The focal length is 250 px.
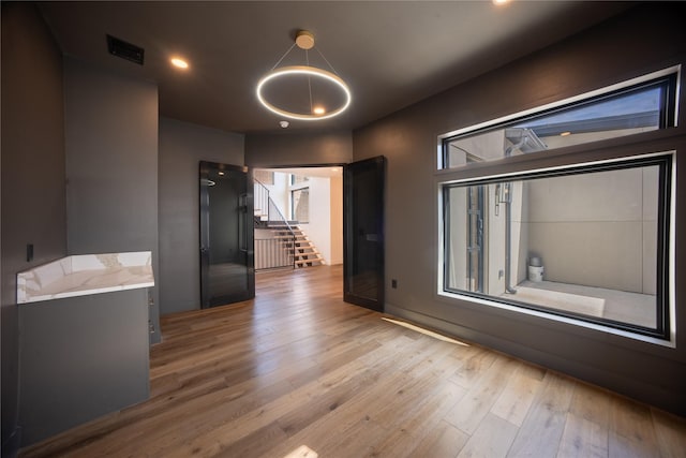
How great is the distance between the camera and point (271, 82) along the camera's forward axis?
8.88ft

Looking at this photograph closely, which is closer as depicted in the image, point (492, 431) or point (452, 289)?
point (492, 431)

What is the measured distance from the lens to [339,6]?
1.78m

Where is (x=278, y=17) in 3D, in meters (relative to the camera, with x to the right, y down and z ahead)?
(-0.50, -1.62, 1.88)

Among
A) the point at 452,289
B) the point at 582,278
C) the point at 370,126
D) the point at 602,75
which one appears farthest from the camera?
the point at 370,126

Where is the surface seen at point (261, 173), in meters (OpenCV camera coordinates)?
(-3.67, -2.49, 11.02)

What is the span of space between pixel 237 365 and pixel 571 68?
396 cm

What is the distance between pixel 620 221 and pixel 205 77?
416 centimetres

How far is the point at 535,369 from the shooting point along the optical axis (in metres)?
2.22

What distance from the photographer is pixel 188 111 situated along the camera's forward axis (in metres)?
3.38

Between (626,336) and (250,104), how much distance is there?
14.3 feet

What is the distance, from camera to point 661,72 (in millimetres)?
1756

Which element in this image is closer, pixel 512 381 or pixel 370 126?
pixel 512 381

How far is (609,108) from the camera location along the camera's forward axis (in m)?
2.01

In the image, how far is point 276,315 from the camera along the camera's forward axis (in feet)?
11.7

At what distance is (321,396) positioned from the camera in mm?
1903

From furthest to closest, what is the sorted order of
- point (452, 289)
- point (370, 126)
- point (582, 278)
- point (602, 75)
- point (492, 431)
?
1. point (370, 126)
2. point (452, 289)
3. point (582, 278)
4. point (602, 75)
5. point (492, 431)

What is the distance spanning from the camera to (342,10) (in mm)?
1810

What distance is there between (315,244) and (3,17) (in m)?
7.62

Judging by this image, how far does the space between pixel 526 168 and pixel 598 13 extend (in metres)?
1.17

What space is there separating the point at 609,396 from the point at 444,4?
317 cm

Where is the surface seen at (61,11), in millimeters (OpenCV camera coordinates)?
(-2082, -1610, 1821)

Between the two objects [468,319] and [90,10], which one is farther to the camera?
[468,319]
